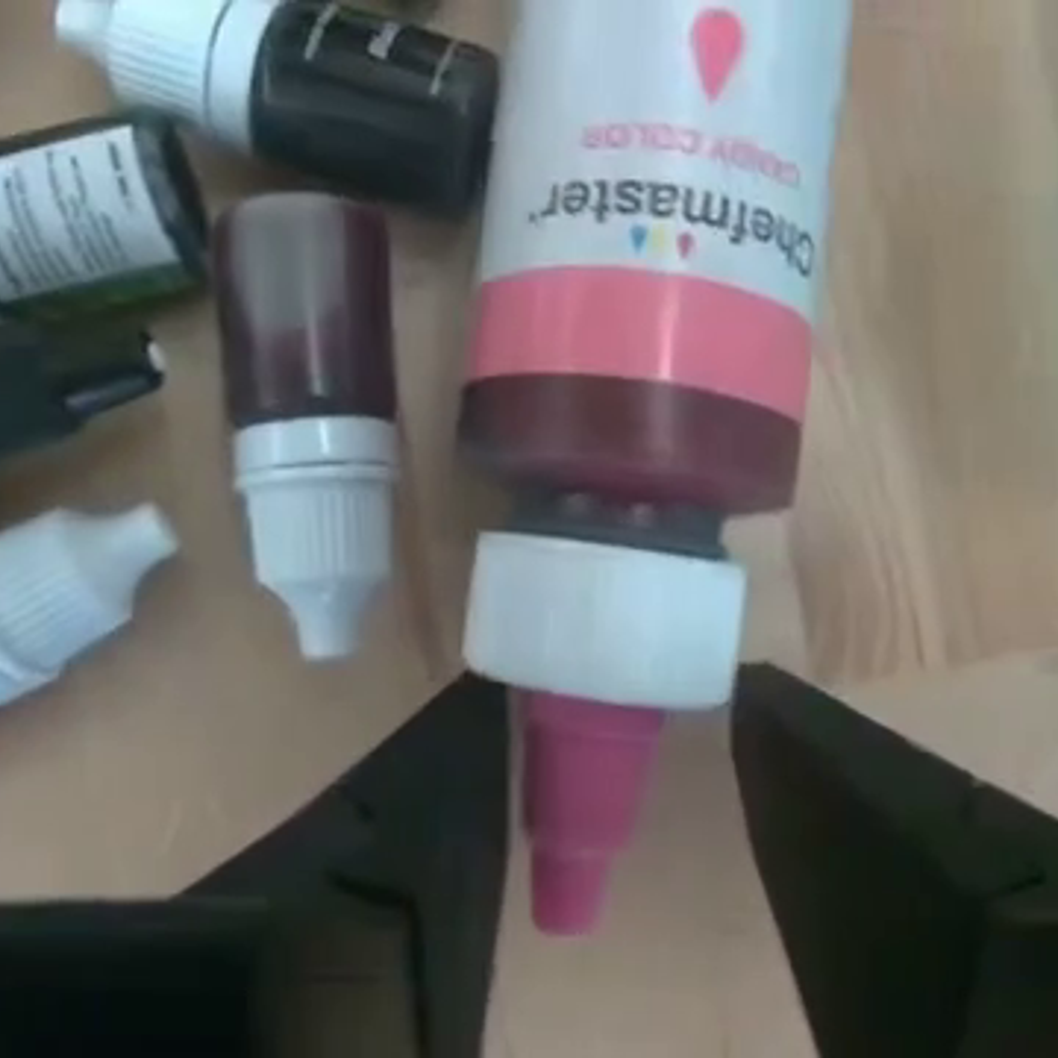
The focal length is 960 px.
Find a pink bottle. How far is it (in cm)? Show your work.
Pixel: (656, 221)
Edge pixels: (462, 438), (794, 478)
Size in pixels = √((794 - 462)² + (478 - 438)²) = 334 px
True size ≈ 3.2 cm
Distance from the camera = focal length × true size / size in pixels = 960 × 3.2 / 334 = 9.2 cm
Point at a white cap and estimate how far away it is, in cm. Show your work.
Pixel: (22, 598)
Edge pixels: (13, 528), (78, 657)
Size in pixels = √((78 - 13)² + (657 - 528)²) = 144 px
True size ≈ 1.5 cm
Distance from the camera = focal length × true size / size in pixels = 960 × 1.5 / 144 = 10.0 cm
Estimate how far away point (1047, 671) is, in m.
0.117
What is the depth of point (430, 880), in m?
0.063
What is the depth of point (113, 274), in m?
0.101
